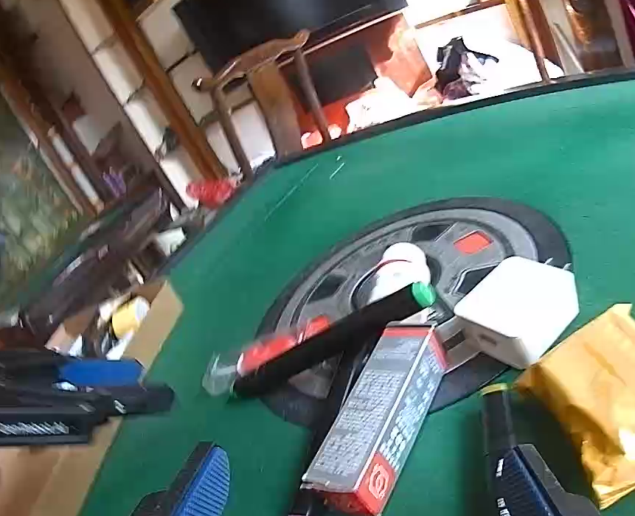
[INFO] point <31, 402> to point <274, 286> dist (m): 0.25
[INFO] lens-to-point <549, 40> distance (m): 1.68
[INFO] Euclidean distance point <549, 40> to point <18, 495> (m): 2.24
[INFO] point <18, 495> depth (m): 0.32
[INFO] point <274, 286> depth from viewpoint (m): 0.40
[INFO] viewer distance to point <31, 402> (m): 0.18
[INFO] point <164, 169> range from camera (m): 3.12
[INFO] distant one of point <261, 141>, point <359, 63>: point <261, 141>
